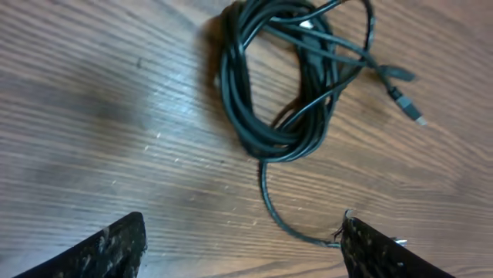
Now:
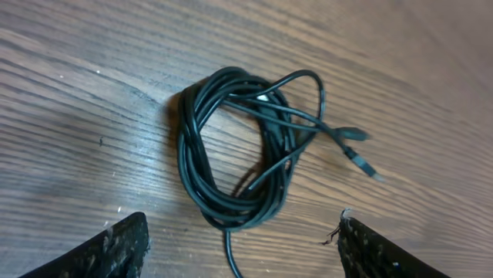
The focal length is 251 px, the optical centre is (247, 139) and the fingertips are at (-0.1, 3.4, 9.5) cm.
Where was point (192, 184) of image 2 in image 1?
[234, 110]
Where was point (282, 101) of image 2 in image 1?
[327, 29]
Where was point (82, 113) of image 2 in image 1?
[119, 31]
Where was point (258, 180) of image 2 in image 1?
[297, 114]
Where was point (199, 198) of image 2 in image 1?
[240, 125]
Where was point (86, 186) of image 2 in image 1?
[126, 109]
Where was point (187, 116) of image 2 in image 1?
[232, 33]
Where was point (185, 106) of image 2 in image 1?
[229, 22]
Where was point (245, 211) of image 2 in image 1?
[283, 145]
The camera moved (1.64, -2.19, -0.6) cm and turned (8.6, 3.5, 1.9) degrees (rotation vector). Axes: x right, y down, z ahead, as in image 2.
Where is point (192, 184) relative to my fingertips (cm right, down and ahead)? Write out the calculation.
Same point in image 1: (234, 110)
Lens distortion: small
With the camera's turn undone = (234, 110) rotated by (-8.6, -3.5, -1.9) degrees = (218, 148)
Parallax in y = 148 − 184 = -36 px
Pixels from centre = 148 − 139 = 9 px
Depth = (focal length × move down − pixels from centre × move ahead) ÷ parallax = (251 × (-2.19) − 9 × (-0.6)) ÷ (-36) = (-549.69 − (-5.4)) ÷ (-36) = -544.29 ÷ (-36) = 15.1 cm
Right of the camera = (x − centre x) × depth ÷ focal length = (192 − 247) × 15.1 ÷ 251 = -3.3 cm
Down from the camera = (y − centre y) × depth ÷ focal length = (184 − 139) × 15.1 ÷ 251 = 2.7 cm
Offset = (right, down, depth) − fingertips = (-3.3, 2.7, 15.1) − (-0.1, 3.4, 9.5) = (-3.2, -0.7, 5.6) cm
Would the fingertips close on that exact spot? no
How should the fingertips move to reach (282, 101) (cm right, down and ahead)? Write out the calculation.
Same point in image 1: (327, 29)
Lens distortion: small
With the camera's turn undone = (327, 29) rotated by (-8.6, -3.5, -1.9) degrees = (304, 71)
Parallax in y = 71 − 101 = -30 px
Pixels from centre = 71 − 139 = -68 px
Depth = (focal length × move down − pixels from centre × move ahead) ÷ parallax = (251 × (-2.19) − (-68) × (-0.6)) ÷ (-30) = (-549.69 − 40.8) ÷ (-30) = -590.49 ÷ (-30) = 19.7 cm
Right of the camera = (x − centre x) × depth ÷ focal length = (282 − 247) × 19.7 ÷ 251 = 2.7 cm
Down from the camera = (y − centre y) × depth ÷ focal length = (101 − 139) × 19.7 ÷ 251 = -3.0 cm
Offset = (right, down, depth) − fingertips = (2.7, -3.0, 19.7) − (-0.1, 3.4, 9.5) = (2.8, -6.4, 10.2) cm
Would the fingertips close on that exact spot? no
